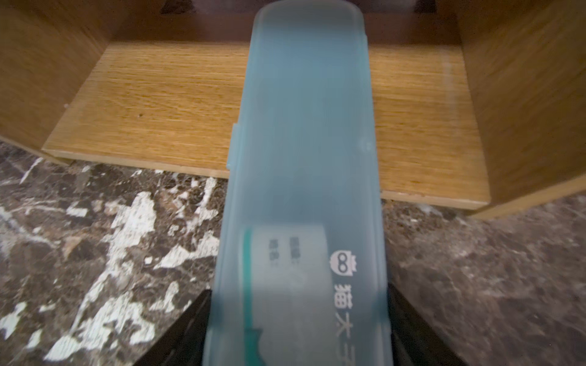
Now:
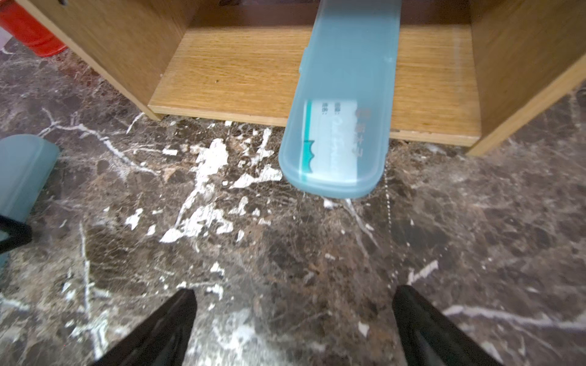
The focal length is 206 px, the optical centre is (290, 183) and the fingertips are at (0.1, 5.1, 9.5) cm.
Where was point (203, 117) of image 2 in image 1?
[121, 164]
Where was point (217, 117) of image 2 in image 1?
[140, 165]
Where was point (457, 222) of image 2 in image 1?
[464, 320]
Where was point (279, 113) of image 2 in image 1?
[220, 164]
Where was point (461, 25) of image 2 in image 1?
[451, 46]
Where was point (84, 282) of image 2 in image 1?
out of view
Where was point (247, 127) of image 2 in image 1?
[183, 175]
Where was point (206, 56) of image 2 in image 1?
[129, 79]
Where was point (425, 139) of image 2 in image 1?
[416, 200]
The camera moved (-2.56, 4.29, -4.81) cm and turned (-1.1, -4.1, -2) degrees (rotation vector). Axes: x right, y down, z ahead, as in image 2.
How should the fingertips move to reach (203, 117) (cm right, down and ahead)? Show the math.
Match in image 1: (121, 164)
Lens distortion: small
Without the rotation = (121, 164) rotated by (1.1, 4.1, 2) degrees = (145, 156)
Shift in x = 145 - 203 = -58 px
Pixels from centre = 145 - 290 = -145 px
Depth = (focal length * move right - pixels from centre * move ahead) / shift = (206 * (-2.56) - (-145) * (-4.81)) / (-58) = (-527.36 - 697.45) / (-58) = -1224.81 / (-58) = 21.1 cm
Right of the camera ~ -8.9 cm
Down from the camera ~ -6.3 cm
Offset = (right, down, depth) - fingertips = (-8.9, -6.3, 21.1) - (0.1, 5.1, 9.5) = (-9.0, -11.4, 11.6) cm
Between the fingers? no
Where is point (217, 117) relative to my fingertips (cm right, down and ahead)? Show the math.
Match in image 1: (140, 165)
Lens distortion: small
Without the rotation = (140, 165) rotated by (1.1, 4.1, 2) degrees = (162, 157)
Shift in x = 162 - 217 = -55 px
Pixels from centre = 162 - 290 = -128 px
Depth = (focal length * move right - pixels from centre * move ahead) / shift = (206 * (-2.56) - (-128) * (-4.81)) / (-55) = (-527.36 - 615.68) / (-55) = -1143.04 / (-55) = 20.8 cm
Right of the camera ~ -7.3 cm
Down from the camera ~ -6.2 cm
Offset = (right, down, depth) - fingertips = (-7.3, -6.2, 20.8) - (0.1, 5.1, 9.5) = (-7.4, -11.3, 11.3) cm
Between the fingers? no
